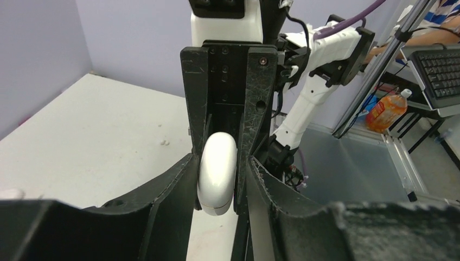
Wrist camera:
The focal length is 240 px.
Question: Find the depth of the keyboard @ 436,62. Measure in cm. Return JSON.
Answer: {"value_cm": 56.9}

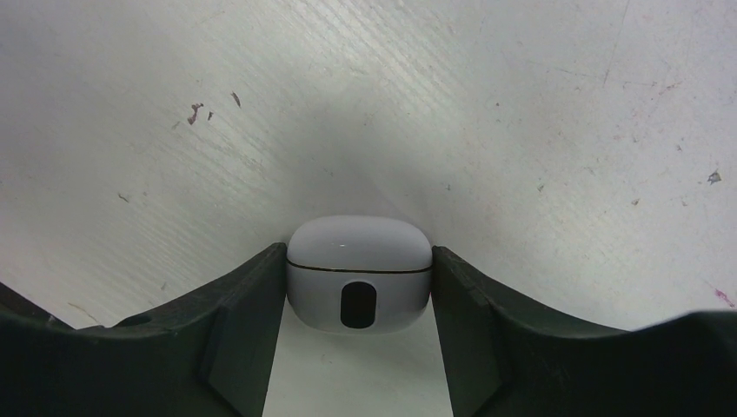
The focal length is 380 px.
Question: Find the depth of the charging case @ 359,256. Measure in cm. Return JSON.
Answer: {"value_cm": 12.7}

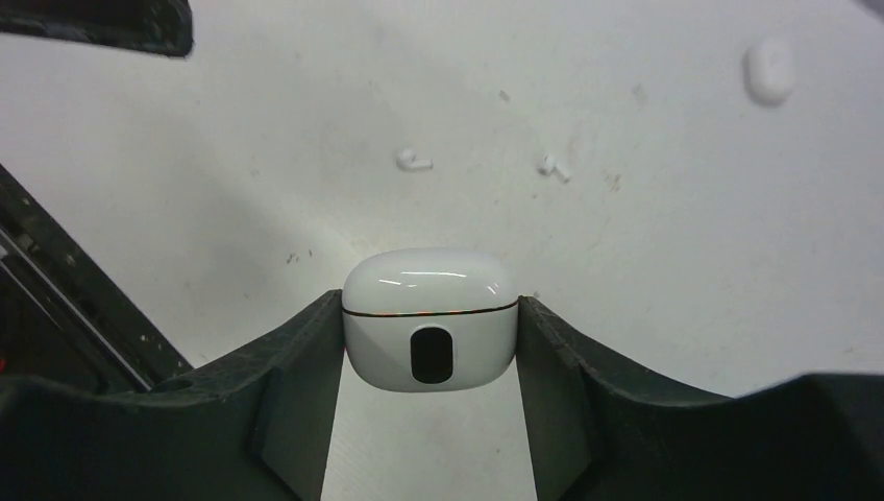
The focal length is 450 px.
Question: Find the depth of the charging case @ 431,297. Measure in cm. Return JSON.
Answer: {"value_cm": 12.7}

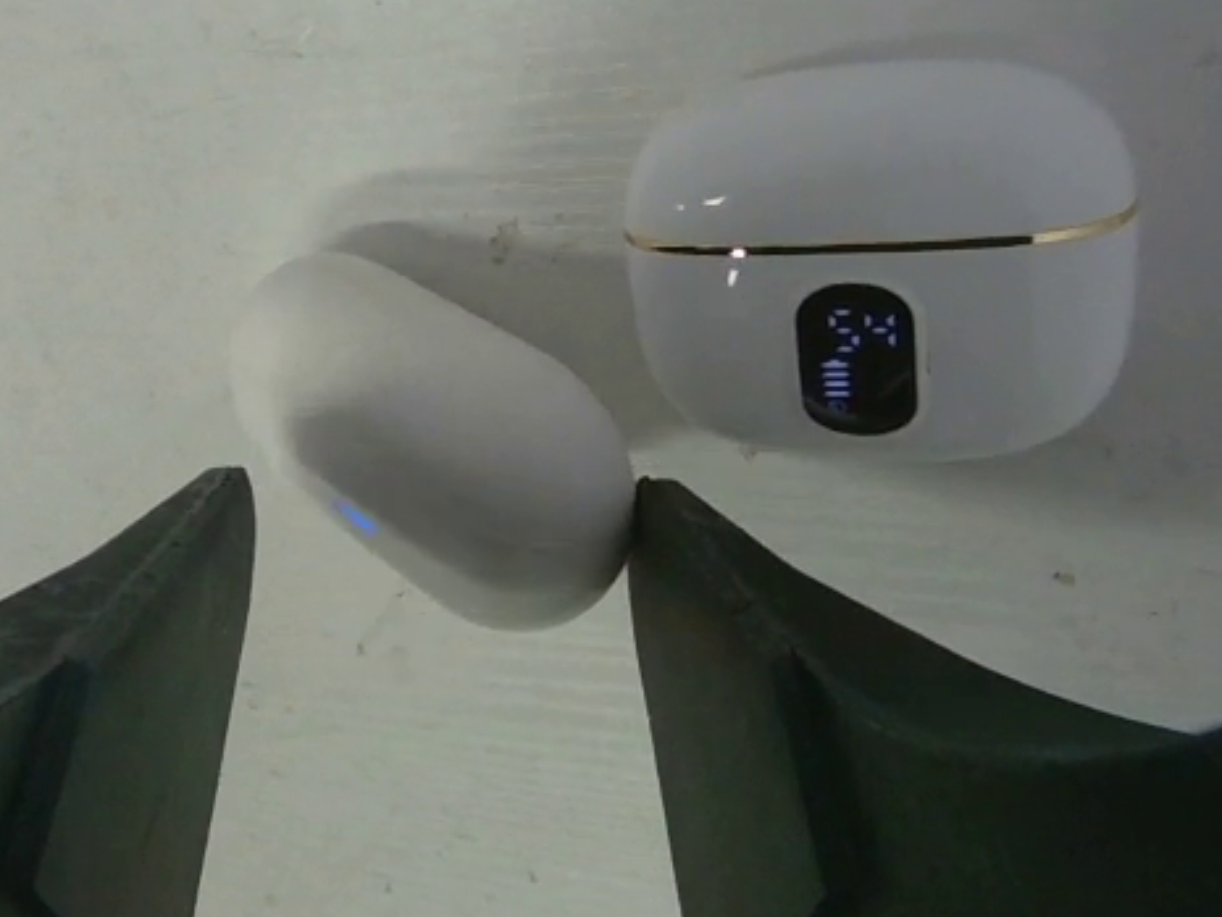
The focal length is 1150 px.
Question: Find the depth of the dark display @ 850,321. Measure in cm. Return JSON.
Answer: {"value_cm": 12.2}

